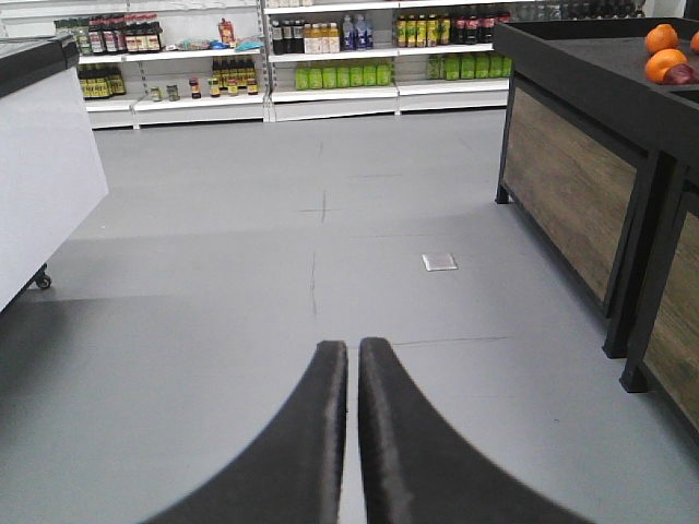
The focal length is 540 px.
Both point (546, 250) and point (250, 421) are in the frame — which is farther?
point (546, 250)

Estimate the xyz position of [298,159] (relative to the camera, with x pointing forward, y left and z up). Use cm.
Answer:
(317.8, 28.2, 50.1)

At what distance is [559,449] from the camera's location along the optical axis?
1.272 m

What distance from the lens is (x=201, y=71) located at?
4087mm

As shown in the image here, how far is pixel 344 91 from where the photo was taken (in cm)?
398.9

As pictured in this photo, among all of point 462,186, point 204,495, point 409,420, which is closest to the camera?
point 204,495

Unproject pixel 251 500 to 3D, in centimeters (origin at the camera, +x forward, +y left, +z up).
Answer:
(6.2, 1.1, -2.9)

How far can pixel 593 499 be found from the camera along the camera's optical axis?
115.1 centimetres

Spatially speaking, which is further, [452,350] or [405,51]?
[405,51]

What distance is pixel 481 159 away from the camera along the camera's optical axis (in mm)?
3040

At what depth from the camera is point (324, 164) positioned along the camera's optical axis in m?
3.101

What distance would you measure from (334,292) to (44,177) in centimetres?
95.3

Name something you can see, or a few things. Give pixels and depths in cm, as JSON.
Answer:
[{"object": "dark wood-panelled display stand", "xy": [568, 186], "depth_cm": 174.5}]

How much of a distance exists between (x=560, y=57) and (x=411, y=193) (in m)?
1.168

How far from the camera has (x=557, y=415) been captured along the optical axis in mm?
1363

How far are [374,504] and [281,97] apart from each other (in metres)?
4.009

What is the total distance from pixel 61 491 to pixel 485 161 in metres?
2.499

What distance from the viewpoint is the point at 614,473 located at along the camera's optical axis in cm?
120.4
